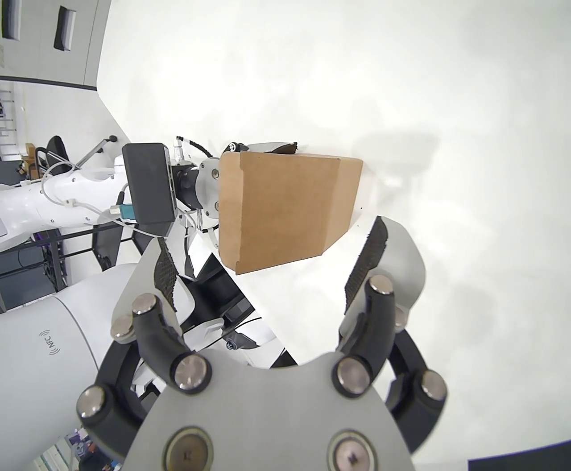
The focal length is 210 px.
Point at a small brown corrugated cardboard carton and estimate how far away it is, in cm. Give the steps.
Location: (284, 208)
Edge pixels: (288, 262), (291, 155)
Apparent size = √((291 − 288)² + (262 − 155)²) = 107 px
Physical size ≈ 8.2 cm
Distance = focal length × physical size ÷ apparent size = 210 × 8.2 ÷ 107 = 16.1 cm
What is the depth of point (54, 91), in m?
2.250
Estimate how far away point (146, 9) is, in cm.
34.2
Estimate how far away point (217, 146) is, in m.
0.335
